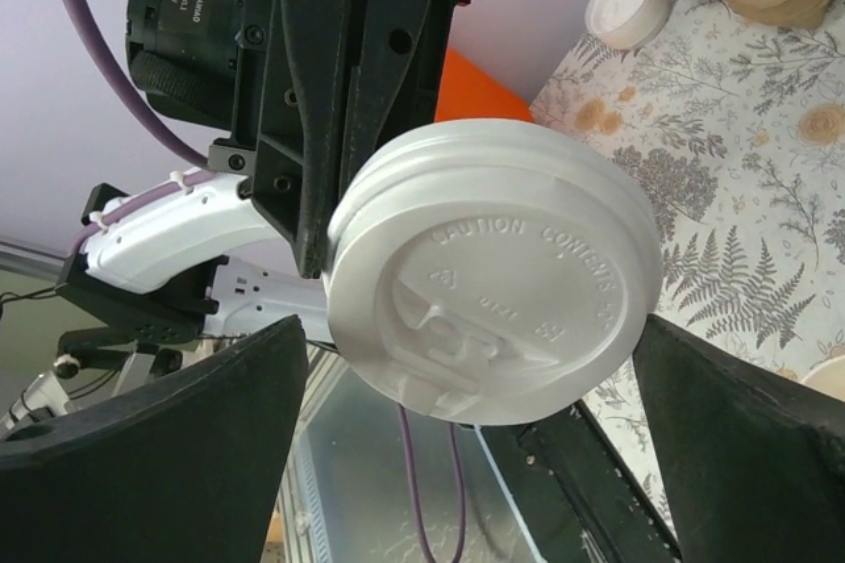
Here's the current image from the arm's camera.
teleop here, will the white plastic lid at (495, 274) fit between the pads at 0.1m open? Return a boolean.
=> true
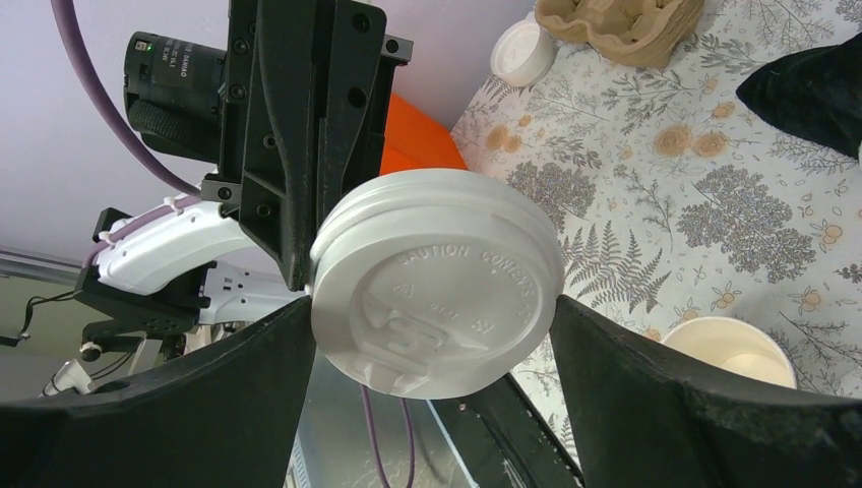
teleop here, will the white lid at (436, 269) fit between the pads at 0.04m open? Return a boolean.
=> false
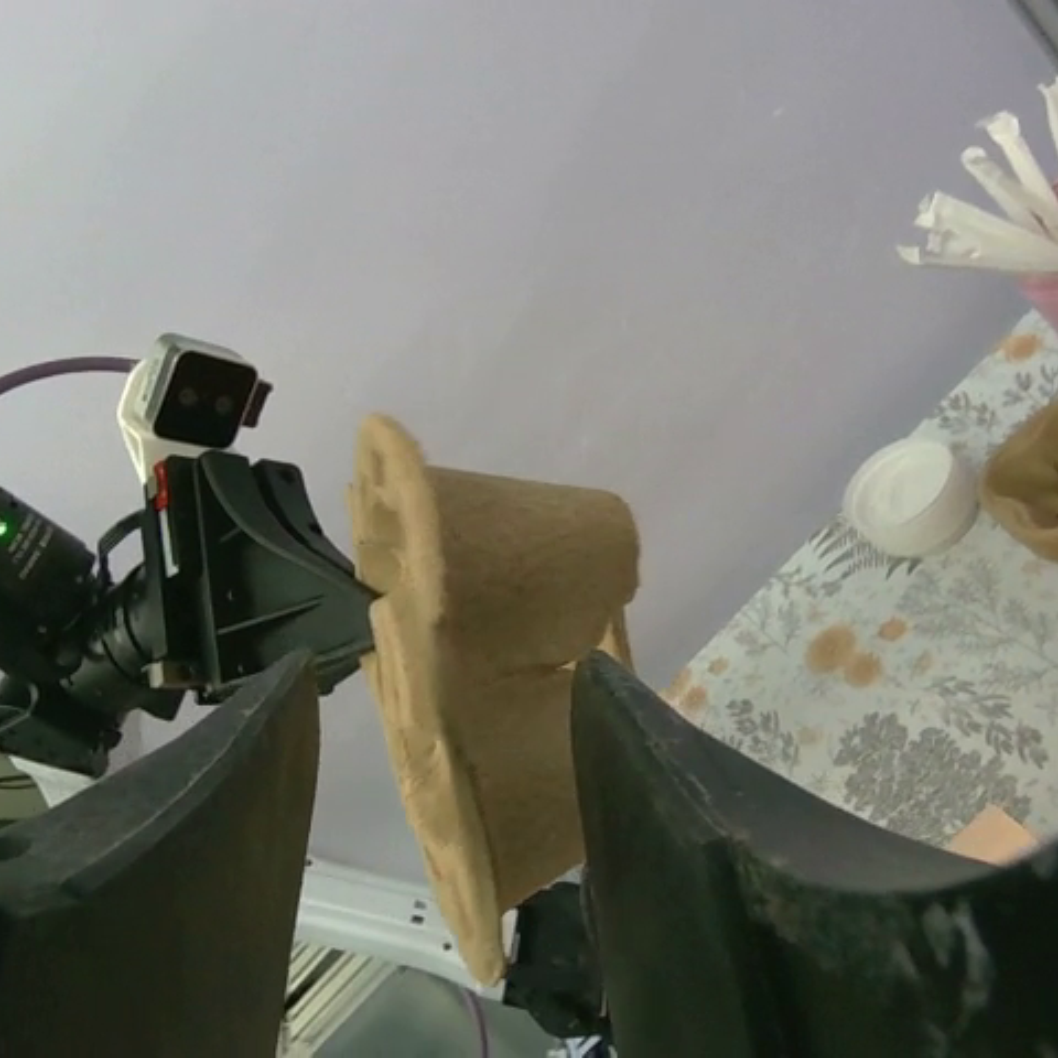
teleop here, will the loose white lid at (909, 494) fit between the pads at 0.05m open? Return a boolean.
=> false
